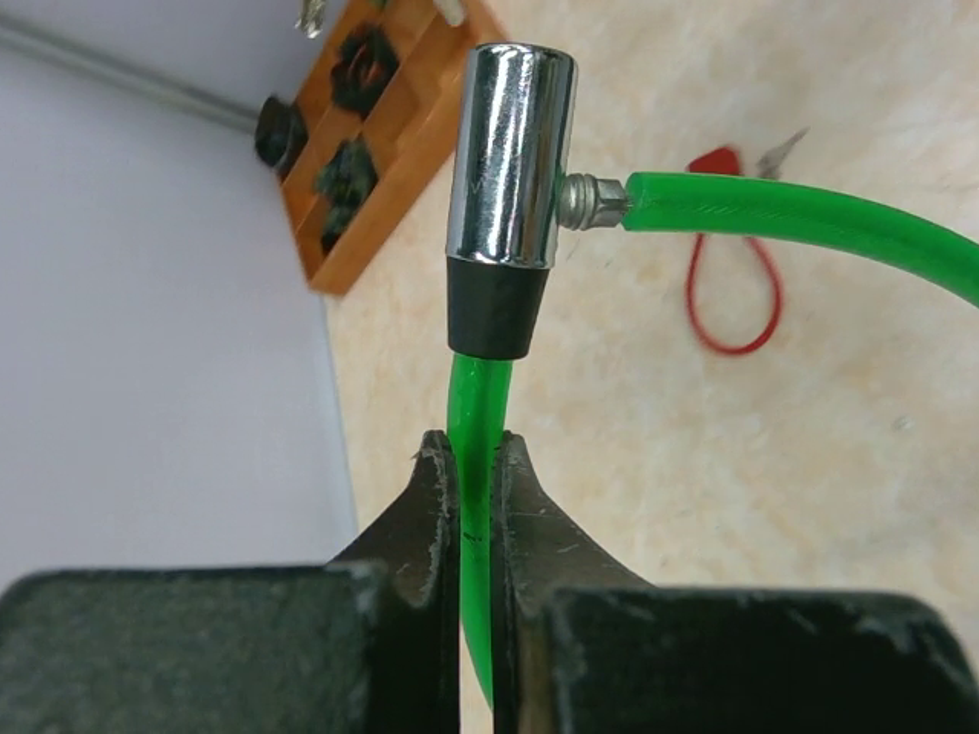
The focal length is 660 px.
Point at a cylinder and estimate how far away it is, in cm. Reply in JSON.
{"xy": [520, 77], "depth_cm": 11.5}
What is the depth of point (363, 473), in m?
0.74
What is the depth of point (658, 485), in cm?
46.6
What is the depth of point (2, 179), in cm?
66.6
